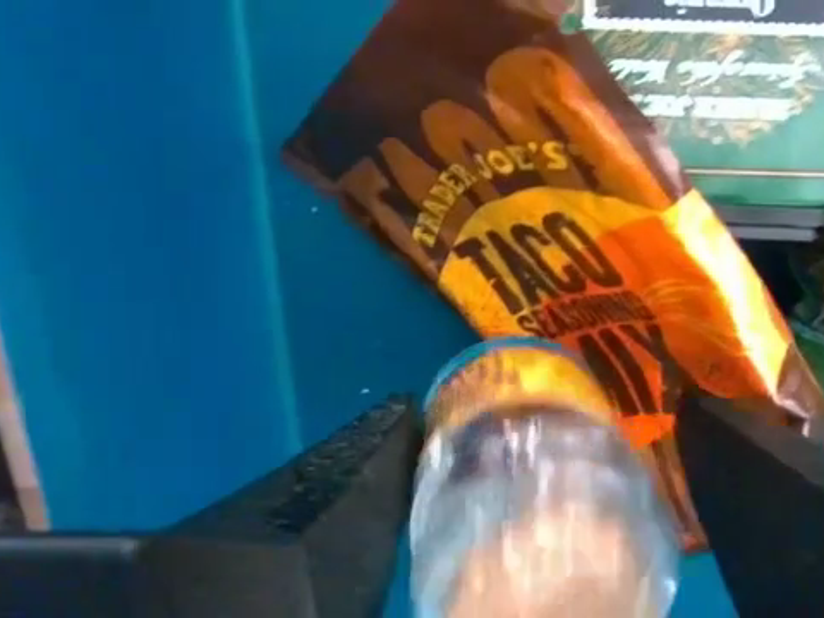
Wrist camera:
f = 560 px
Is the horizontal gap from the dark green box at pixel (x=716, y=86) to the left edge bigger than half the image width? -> Yes.
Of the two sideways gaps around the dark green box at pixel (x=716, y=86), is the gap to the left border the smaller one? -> No.
